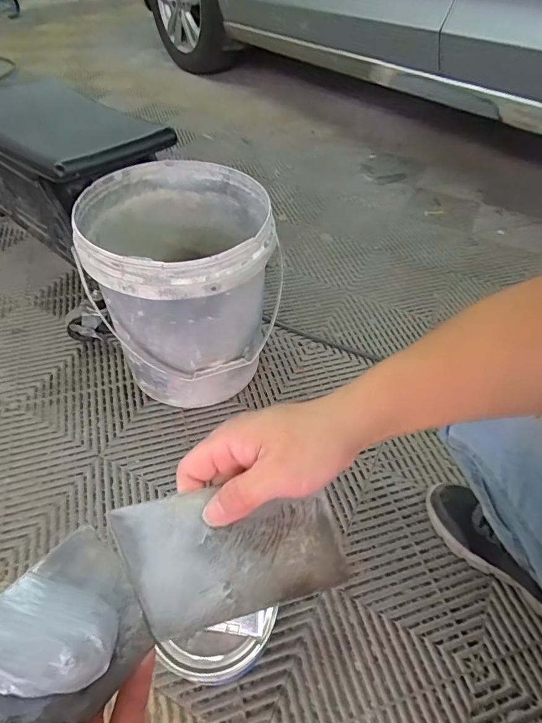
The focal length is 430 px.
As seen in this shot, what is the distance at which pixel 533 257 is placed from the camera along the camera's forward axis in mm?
1104

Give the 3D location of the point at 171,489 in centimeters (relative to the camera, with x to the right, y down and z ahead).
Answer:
(-15.6, 20.2, 67.0)

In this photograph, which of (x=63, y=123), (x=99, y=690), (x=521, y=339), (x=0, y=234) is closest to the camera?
(x=99, y=690)

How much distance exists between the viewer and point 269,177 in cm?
141.3

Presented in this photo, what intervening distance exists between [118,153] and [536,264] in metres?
1.013

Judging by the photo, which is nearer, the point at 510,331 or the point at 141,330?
the point at 510,331

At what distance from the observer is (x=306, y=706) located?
0.499 m

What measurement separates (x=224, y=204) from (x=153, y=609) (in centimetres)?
65.1

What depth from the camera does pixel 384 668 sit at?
0.526 m

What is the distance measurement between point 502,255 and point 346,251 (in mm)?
394

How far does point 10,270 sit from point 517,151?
1428mm

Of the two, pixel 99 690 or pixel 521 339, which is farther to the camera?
pixel 521 339

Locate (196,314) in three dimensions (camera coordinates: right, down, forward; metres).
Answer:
(-0.103, -0.065, 0.587)

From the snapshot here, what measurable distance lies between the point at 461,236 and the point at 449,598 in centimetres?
89.6

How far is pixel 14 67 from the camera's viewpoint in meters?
1.850

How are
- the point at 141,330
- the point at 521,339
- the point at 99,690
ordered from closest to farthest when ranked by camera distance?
the point at 99,690, the point at 521,339, the point at 141,330

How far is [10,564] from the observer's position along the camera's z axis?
0.590 metres

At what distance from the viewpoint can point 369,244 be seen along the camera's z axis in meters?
1.128

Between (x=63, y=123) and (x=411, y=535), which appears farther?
(x=63, y=123)

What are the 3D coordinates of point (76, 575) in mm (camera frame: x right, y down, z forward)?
(-104, 114, 228)

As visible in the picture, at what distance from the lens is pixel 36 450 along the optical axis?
700mm

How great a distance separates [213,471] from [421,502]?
1.656 ft

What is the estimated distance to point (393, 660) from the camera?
532 mm
